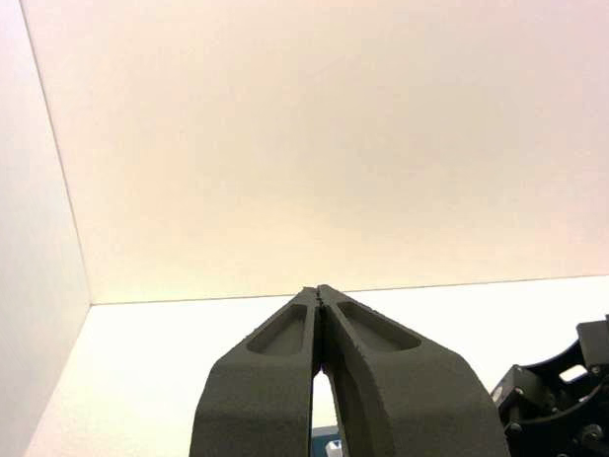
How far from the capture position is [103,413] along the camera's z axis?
537 millimetres

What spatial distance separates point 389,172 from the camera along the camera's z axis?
2.191 feet

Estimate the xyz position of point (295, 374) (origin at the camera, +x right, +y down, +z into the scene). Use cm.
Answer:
(-0.2, 2.8, 8.1)

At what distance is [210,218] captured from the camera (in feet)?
2.190

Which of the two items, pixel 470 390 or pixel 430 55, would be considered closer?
pixel 470 390

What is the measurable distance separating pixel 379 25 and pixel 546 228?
46.1cm

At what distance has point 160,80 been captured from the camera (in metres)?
0.566

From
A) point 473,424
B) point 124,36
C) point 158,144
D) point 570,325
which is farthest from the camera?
point 570,325

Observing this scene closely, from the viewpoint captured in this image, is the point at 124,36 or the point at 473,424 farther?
the point at 124,36

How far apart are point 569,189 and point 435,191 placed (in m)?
0.235

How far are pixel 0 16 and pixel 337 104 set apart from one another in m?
0.419

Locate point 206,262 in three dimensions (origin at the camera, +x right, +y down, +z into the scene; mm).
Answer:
(-162, 56, 703)

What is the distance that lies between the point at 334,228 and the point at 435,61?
287 mm

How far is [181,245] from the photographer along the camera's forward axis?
68.4 cm

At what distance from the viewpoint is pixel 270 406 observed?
0.071 metres

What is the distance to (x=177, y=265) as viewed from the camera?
700mm

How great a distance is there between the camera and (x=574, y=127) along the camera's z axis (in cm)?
67.7

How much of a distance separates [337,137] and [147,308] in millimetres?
424

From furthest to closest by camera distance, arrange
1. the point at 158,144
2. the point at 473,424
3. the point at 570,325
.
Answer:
the point at 570,325 > the point at 158,144 > the point at 473,424

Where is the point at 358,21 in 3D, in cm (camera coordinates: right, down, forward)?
(7.1, -27.3, 56.5)

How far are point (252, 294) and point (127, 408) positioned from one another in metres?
0.270

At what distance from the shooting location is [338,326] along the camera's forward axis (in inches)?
4.26

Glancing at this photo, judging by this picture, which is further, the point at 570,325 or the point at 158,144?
the point at 570,325
